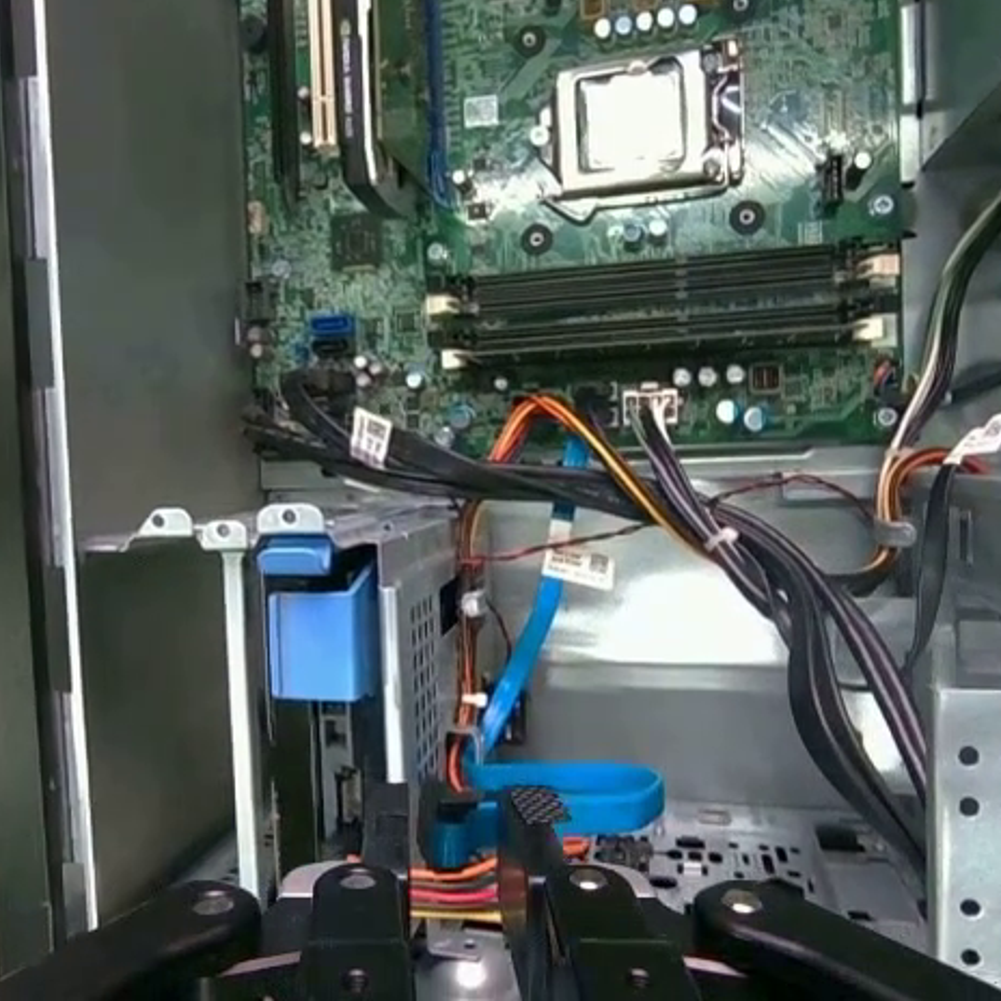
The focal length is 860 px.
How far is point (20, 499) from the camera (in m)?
0.208
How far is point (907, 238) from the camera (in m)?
0.299
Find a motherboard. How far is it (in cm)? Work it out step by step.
Location: (607, 186)
Endpoints: (249, 209), (907, 209)
Size in the image = 907 - 249 = 658 px
Real size ≈ 24.6 cm
Distance = focal length * real size / size in the image = 860 * 24.6 / 658 = 32.2 cm
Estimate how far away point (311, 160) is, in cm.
34.9
